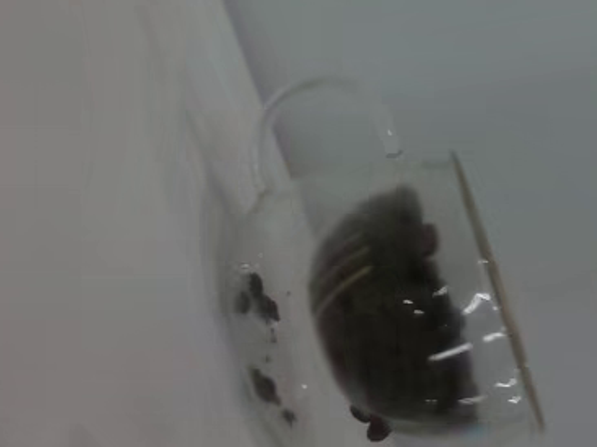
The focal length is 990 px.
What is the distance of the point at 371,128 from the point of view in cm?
51.8

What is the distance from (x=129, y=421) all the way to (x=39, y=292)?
38 millimetres

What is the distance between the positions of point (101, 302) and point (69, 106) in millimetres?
45

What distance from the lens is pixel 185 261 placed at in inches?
10.54

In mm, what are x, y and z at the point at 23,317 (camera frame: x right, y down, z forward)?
(-45, 15, 161)

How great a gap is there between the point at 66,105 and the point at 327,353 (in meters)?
0.113

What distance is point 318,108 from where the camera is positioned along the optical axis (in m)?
0.513

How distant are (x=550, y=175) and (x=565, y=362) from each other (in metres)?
0.119

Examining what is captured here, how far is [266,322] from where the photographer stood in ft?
0.975

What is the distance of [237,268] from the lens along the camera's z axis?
312 millimetres

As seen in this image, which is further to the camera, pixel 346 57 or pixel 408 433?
pixel 346 57

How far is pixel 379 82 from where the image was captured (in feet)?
1.663

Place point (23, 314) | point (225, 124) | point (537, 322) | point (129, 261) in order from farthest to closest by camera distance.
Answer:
point (537, 322)
point (225, 124)
point (129, 261)
point (23, 314)

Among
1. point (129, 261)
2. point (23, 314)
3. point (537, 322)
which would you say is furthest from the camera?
point (537, 322)

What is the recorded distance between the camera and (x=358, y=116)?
0.515 metres

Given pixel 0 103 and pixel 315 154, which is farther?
pixel 315 154

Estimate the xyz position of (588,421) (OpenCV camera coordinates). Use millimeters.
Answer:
(170, 117, 600)

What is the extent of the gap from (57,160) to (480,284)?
0.402ft

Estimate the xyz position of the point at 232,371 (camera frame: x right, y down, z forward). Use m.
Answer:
(-0.019, 0.041, 0.280)

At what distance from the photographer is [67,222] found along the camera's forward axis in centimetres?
19.2

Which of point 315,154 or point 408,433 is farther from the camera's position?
point 315,154

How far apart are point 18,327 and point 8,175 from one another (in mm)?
29

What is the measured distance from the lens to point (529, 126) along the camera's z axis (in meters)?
0.518
